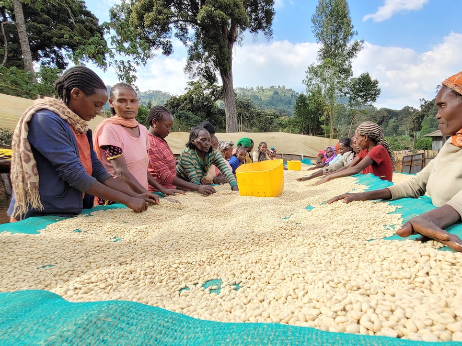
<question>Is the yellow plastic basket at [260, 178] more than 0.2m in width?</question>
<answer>yes</answer>
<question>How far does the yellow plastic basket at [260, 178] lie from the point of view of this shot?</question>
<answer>2.54m</answer>
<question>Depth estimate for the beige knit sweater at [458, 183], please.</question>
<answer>1.46m</answer>
